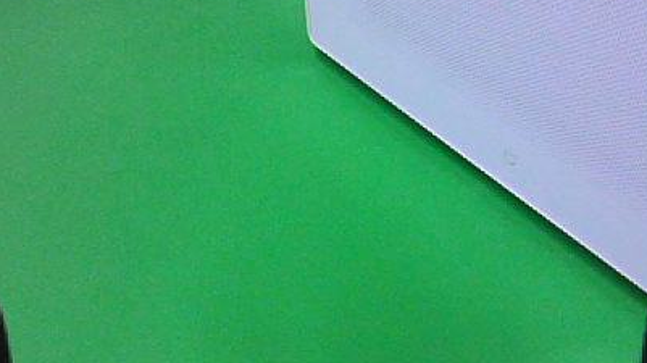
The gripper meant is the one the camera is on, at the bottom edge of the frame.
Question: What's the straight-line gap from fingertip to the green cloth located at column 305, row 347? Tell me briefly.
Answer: Roughly 29.7 cm.

